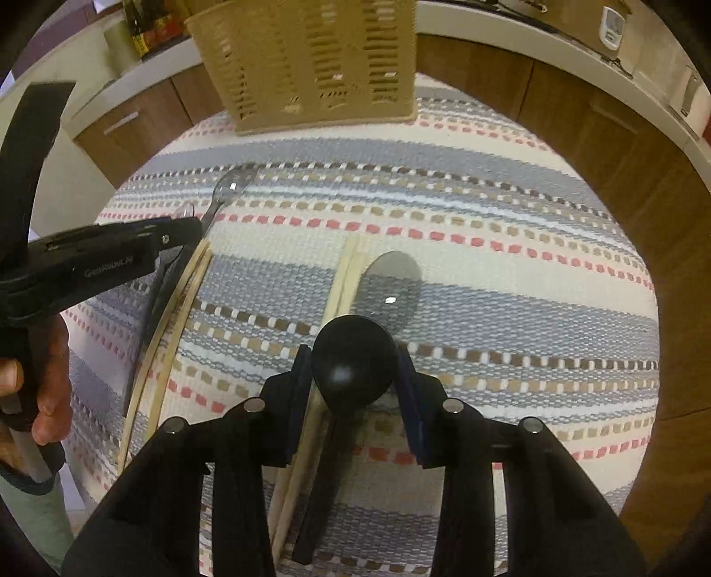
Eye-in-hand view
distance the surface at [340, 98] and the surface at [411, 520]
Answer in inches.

~11.8 inches

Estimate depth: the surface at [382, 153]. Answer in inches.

~7.7 inches

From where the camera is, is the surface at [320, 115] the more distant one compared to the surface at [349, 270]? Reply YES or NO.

YES

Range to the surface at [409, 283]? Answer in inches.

~5.9 inches

